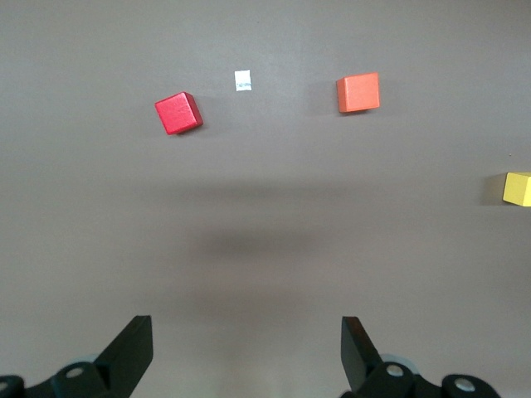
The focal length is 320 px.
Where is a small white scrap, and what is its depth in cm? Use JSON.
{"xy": [242, 81], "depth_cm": 50.4}
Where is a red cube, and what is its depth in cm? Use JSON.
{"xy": [178, 113], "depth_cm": 47.2}
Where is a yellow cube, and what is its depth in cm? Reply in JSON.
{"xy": [518, 188], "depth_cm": 52.8}
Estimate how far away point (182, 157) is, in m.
0.53
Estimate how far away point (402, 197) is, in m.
0.56
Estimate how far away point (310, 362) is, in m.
0.64
